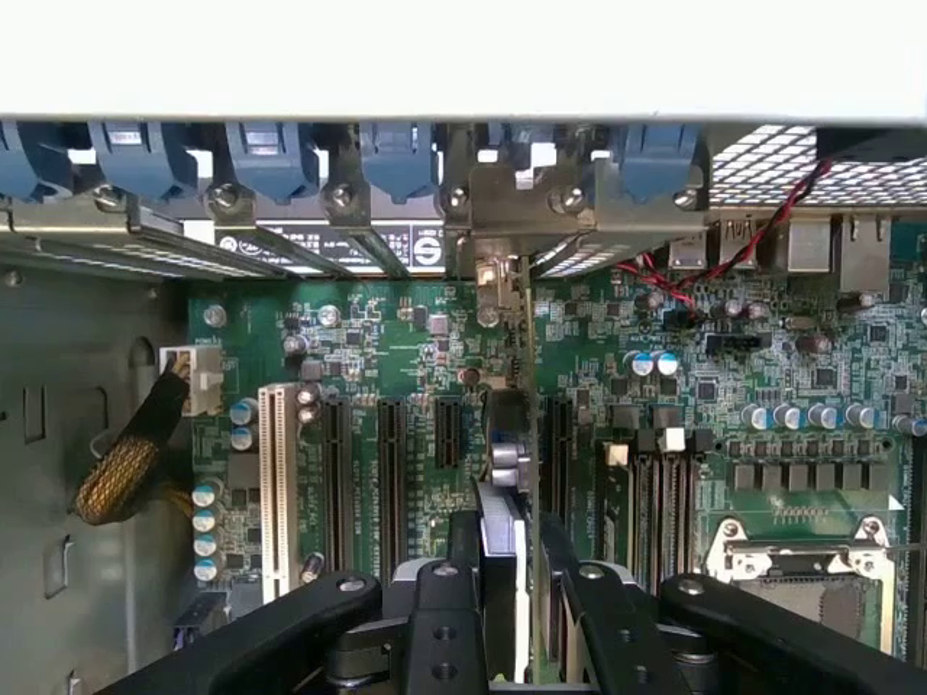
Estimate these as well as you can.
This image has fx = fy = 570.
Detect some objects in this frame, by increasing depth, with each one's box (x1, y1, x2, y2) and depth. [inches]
1. blue plastic clip: [0, 122, 74, 203], 3.4 in
2. blue plastic clip: [88, 122, 197, 200], 3.4 in
3. blue plastic clip: [226, 122, 319, 204], 3.4 in
4. blue plastic clip: [361, 122, 437, 204], 3.5 in
5. blue plastic clip: [611, 125, 700, 203], 3.5 in
6. blue plastic clip: [488, 122, 553, 171], 3.8 in
7. green computer motherboard: [190, 249, 927, 656], 8.5 in

